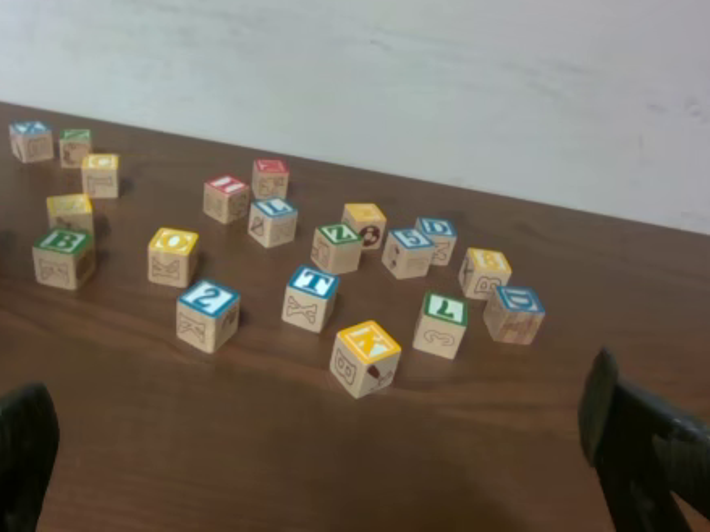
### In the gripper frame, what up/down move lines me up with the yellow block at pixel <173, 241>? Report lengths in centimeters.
down 8.7 cm

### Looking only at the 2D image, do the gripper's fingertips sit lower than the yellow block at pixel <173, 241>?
yes

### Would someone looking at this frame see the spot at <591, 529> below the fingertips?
yes

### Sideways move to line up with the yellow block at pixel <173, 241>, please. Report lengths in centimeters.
left 10.2 cm

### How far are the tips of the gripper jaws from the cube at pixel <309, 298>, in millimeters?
about 255 mm

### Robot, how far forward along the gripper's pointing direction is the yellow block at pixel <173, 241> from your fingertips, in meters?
about 0.270 m

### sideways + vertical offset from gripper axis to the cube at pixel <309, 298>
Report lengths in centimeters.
left 0.4 cm / down 11.0 cm

